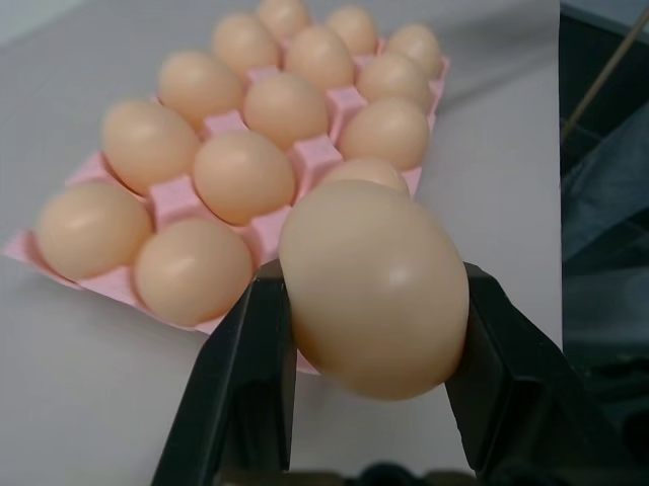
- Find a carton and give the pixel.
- x=111, y=288
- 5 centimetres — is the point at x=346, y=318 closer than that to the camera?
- no
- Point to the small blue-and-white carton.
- not in frame
